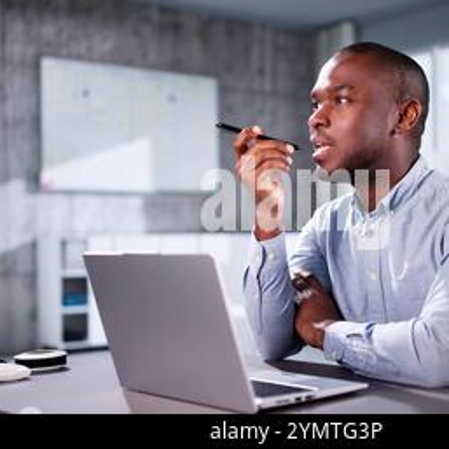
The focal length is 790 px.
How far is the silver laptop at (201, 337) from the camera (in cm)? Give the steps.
Endpoints: (120, 384), (368, 384)
True size ≈ 31.7 cm
Size in pixels = 368 - 120 = 248 px
Depth = focal length × true size / size in pixels = 790 × 31.7 / 248 = 101.0 cm
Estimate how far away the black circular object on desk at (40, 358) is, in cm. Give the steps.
Endpoints: (13, 361), (67, 357)
True size ≈ 9.0 cm
Size in pixels = √((67 - 13)² + (361 - 357)²) = 54 px
Depth = focal length × true size / size in pixels = 790 × 9.0 / 54 = 131.7 cm
